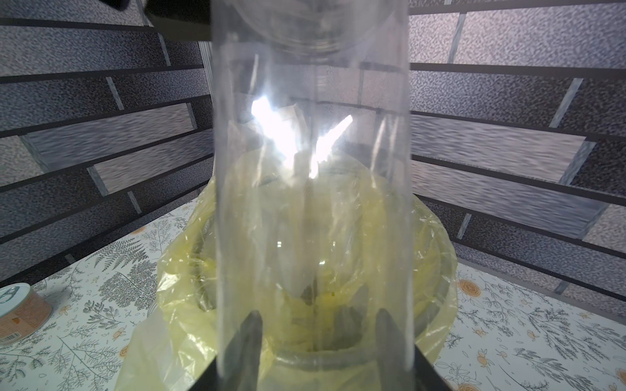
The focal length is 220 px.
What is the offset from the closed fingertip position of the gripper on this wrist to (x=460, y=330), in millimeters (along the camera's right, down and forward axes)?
(265, 179, 308)

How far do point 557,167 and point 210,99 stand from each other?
925 millimetres

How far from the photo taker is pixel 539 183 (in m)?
0.427

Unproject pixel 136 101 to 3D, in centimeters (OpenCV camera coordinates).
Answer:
(-48.2, -24.0, 58.5)

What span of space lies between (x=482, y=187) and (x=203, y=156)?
84.8 centimetres

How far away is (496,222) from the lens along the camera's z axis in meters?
0.497

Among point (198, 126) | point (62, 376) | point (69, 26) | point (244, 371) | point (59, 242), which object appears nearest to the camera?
point (244, 371)

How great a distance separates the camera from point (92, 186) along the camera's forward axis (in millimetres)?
561

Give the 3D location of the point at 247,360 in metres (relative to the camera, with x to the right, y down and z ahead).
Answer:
(-0.020, 0.045, 0.064)

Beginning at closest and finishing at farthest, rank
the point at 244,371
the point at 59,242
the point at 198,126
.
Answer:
the point at 244,371 → the point at 59,242 → the point at 198,126

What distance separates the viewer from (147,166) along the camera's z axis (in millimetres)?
653

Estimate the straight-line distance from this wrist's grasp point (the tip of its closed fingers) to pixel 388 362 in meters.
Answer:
0.032

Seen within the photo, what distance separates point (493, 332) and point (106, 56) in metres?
0.988

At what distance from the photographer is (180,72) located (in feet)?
2.147

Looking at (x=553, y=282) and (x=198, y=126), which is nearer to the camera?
(x=553, y=282)

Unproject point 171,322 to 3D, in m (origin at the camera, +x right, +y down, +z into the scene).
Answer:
(-0.092, 0.074, 0.138)

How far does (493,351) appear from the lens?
37.7 centimetres

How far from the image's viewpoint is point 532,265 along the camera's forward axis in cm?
49.1

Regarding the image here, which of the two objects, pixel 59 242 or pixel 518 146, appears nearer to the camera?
pixel 518 146

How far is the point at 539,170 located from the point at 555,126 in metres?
0.076

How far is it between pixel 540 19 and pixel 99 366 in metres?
0.879

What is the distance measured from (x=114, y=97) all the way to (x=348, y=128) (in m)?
0.735

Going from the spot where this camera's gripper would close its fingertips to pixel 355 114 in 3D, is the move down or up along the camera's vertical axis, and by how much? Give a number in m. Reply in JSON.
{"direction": "up", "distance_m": 0.073}

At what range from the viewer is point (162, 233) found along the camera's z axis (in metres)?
0.617

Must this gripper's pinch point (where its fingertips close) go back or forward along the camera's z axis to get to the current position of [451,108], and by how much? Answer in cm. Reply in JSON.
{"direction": "forward", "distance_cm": 35.5}

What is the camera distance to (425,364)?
2.54 inches
